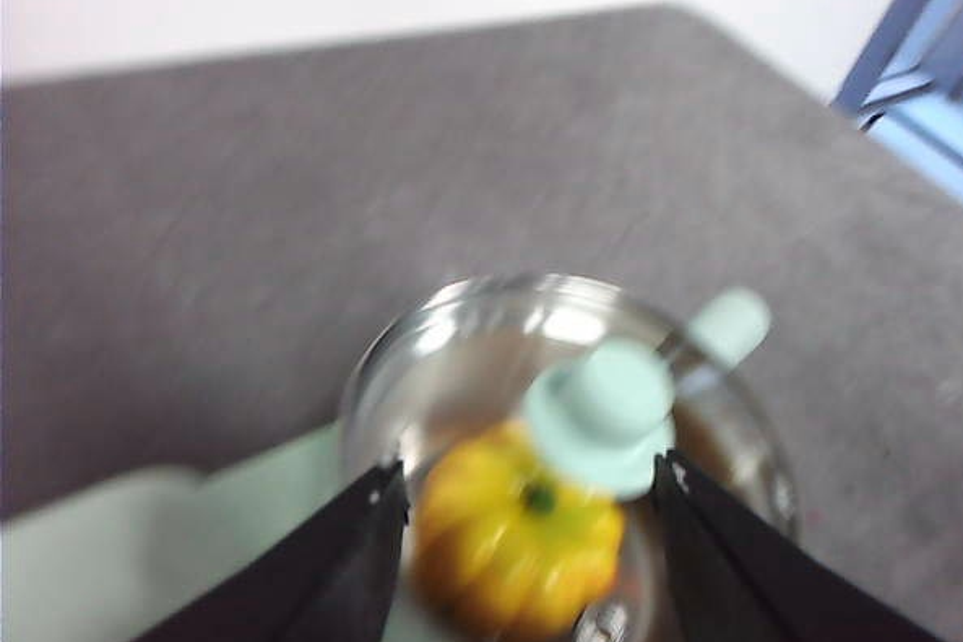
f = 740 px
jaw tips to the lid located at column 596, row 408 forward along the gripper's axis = 88mm
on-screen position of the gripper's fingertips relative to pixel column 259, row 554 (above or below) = above
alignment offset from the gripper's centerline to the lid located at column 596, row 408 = 18mm to the right, 36mm down
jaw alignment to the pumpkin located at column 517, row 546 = 6mm to the left, 102mm down
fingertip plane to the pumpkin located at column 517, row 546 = 108mm
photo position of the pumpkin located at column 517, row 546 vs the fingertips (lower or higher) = lower
